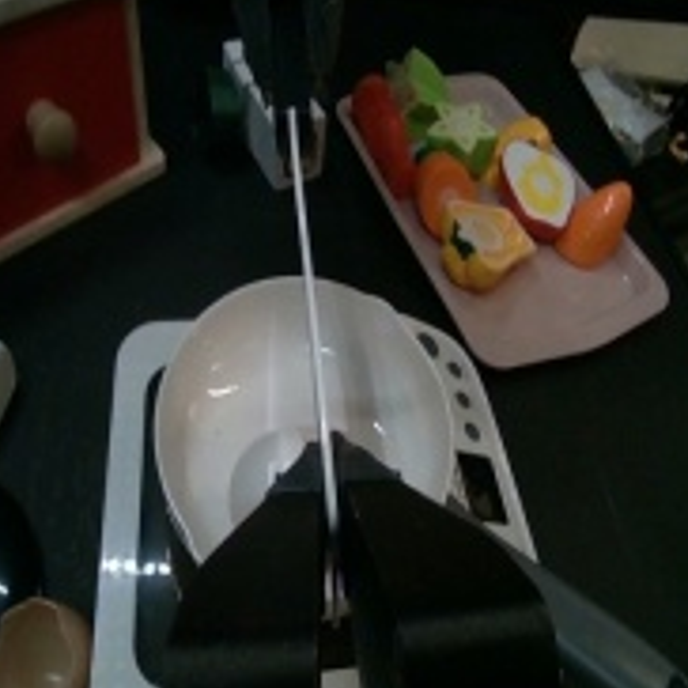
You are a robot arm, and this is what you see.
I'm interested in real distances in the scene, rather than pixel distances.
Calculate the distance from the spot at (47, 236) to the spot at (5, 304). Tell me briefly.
Around 4.5 centimeters.

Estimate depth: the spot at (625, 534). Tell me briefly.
Roughly 30.0 centimeters from the viewpoint.

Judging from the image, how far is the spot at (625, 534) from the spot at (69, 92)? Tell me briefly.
roughly 34.6 centimeters

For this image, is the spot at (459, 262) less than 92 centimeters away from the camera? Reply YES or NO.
YES

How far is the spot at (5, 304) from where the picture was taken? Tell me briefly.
Roughly 31.7 centimeters from the viewpoint.

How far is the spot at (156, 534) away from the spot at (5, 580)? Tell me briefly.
Somewhere around 6.6 centimeters.

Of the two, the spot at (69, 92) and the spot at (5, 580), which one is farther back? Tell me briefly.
The spot at (69, 92) is deeper.

